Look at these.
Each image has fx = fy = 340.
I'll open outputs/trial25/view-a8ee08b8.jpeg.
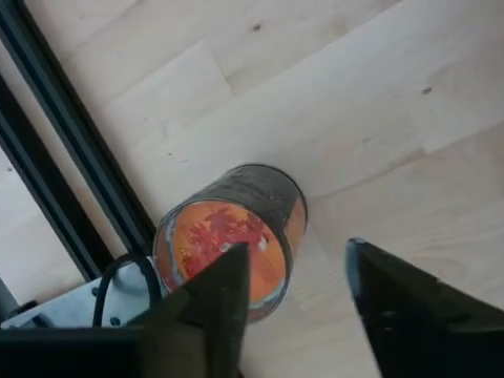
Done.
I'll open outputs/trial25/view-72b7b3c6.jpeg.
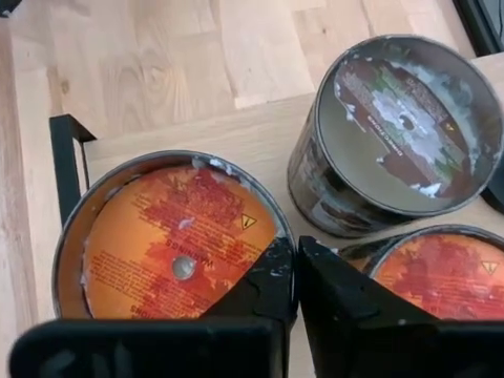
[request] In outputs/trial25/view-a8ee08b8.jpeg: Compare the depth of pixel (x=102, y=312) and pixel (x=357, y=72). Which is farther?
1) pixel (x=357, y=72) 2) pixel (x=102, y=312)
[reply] 2)
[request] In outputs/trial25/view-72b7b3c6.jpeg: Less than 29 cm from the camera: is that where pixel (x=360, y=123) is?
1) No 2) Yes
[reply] 2)
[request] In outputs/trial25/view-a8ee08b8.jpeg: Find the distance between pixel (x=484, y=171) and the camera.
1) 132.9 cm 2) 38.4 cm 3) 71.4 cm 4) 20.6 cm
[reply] 4)
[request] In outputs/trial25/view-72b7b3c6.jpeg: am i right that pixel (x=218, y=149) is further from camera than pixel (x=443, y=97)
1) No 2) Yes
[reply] 2)
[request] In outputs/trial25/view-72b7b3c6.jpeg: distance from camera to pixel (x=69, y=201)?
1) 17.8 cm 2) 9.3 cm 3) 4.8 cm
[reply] 1)
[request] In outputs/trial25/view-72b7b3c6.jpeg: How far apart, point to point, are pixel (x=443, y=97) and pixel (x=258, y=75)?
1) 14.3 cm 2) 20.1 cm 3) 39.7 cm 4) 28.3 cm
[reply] 4)
